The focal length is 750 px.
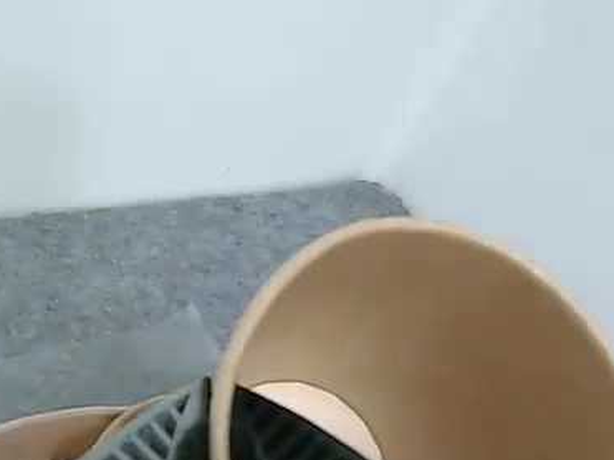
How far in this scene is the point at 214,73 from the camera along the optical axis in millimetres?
522

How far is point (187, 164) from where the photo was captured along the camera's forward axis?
0.574m

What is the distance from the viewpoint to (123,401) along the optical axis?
427mm

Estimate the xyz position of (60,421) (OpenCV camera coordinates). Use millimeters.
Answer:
(-73, 57, 216)

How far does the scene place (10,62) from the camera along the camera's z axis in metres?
0.421

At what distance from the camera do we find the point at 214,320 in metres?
0.513

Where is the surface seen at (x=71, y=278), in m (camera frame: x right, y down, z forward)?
(-0.154, 0.032, 0.481)

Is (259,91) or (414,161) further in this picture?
(414,161)

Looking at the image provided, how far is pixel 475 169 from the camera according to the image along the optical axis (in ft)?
2.209

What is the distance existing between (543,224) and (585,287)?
6.1 centimetres

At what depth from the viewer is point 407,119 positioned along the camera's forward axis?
0.712 m

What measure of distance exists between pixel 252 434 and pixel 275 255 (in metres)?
0.487

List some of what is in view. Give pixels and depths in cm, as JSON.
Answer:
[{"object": "paper cup", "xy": [452, 386], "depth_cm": 18.3}]

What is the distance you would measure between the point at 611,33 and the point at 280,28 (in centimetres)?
24.3

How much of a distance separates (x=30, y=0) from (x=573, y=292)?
0.455 metres

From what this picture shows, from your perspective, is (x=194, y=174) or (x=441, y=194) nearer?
(x=194, y=174)

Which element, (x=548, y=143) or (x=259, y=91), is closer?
(x=259, y=91)

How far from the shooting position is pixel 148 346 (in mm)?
467
